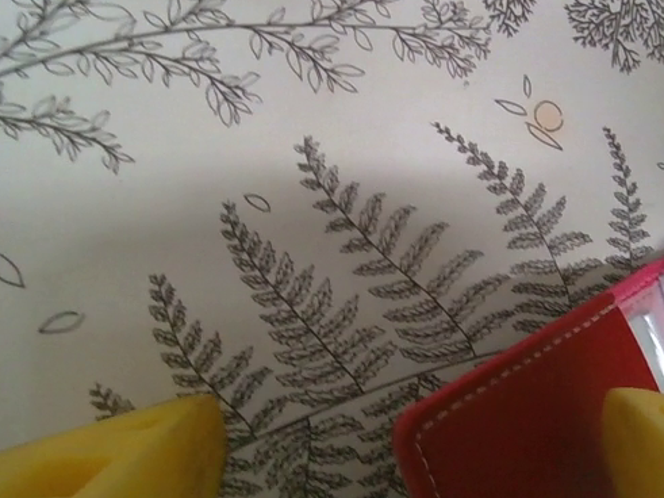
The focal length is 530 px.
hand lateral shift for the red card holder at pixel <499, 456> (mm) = 14 right
